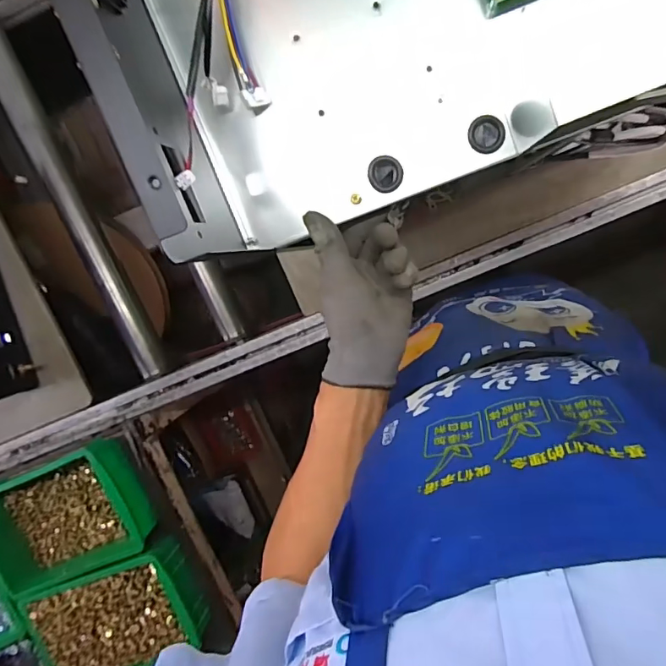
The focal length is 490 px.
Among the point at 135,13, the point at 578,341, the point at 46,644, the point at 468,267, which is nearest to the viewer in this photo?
the point at 135,13

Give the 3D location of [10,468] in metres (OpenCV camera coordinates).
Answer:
(-0.504, 0.217, 0.874)

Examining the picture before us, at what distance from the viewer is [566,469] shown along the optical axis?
0.796ft

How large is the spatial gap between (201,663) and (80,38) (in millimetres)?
417

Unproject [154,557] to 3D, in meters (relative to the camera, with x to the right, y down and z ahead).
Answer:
(-0.257, 0.337, 0.789)

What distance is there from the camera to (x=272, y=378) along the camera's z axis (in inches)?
48.06

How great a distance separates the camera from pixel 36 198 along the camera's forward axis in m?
1.015

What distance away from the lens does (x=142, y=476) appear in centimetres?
81.8

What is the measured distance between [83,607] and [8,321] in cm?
44.3

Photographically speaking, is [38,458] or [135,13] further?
[38,458]

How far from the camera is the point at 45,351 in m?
0.861

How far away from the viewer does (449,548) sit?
0.754 feet

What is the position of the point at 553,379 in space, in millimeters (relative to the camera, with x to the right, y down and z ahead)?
(164, 34, 337)

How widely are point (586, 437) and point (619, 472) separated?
0.031m

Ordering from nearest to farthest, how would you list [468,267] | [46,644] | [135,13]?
[135,13], [468,267], [46,644]

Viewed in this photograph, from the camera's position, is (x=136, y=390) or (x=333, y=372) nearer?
(x=333, y=372)

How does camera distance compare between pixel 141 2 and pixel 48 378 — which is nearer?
pixel 141 2

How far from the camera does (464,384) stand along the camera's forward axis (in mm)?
371

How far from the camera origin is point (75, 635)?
31.50 inches

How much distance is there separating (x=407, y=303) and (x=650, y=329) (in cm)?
137.8

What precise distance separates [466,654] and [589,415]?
0.161 metres

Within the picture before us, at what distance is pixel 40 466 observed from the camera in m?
0.852

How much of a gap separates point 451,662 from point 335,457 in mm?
238
